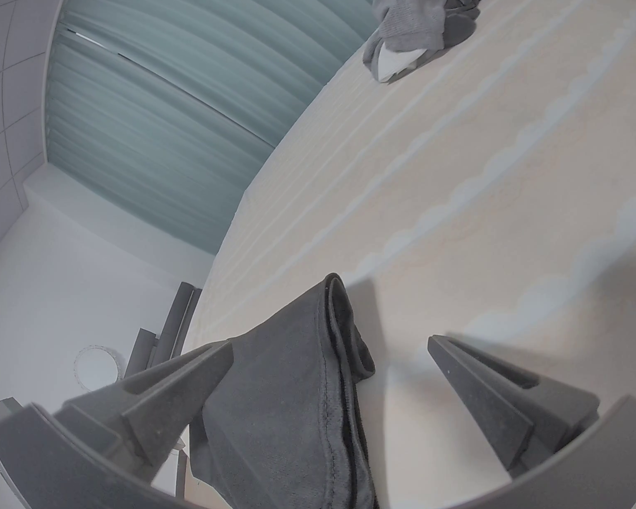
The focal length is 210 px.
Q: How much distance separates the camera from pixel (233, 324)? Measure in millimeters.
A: 365
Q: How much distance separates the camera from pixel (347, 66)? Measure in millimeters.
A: 692
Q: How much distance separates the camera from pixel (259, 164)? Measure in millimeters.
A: 1626
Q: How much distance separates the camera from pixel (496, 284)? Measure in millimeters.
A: 81
